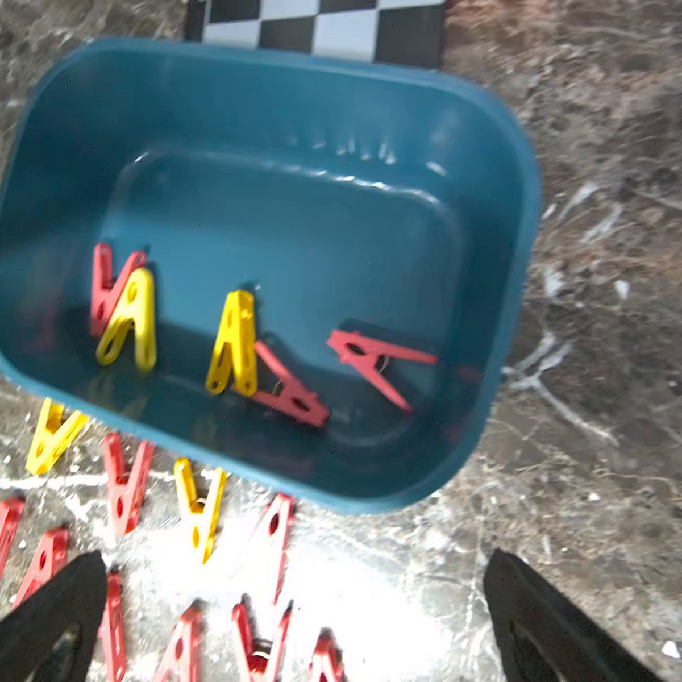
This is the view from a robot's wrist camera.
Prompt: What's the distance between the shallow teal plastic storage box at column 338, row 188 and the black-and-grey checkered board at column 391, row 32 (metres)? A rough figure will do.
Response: roughly 0.07 m

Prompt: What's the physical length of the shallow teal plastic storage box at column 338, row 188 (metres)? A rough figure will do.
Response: roughly 0.24 m

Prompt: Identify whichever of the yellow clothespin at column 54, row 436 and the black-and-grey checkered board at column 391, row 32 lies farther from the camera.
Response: the yellow clothespin

